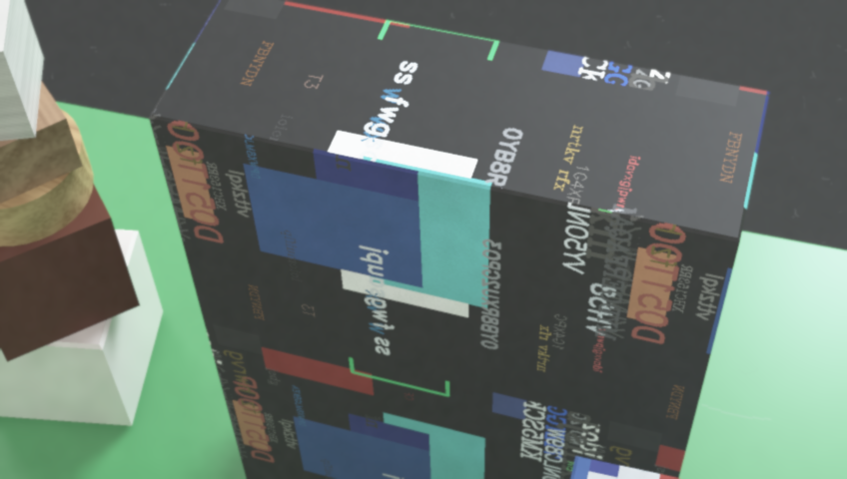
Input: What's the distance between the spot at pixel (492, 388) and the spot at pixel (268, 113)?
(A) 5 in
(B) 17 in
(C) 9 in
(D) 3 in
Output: A
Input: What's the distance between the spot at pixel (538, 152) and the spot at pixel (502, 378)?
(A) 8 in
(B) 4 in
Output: B
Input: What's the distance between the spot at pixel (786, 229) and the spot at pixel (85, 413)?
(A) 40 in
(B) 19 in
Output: A
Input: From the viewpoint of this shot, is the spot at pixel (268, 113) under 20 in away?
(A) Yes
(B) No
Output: A
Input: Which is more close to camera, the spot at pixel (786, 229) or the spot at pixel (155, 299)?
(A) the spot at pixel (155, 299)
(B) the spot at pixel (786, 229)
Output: A
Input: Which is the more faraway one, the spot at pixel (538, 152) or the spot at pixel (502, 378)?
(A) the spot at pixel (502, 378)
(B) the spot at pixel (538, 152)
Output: A
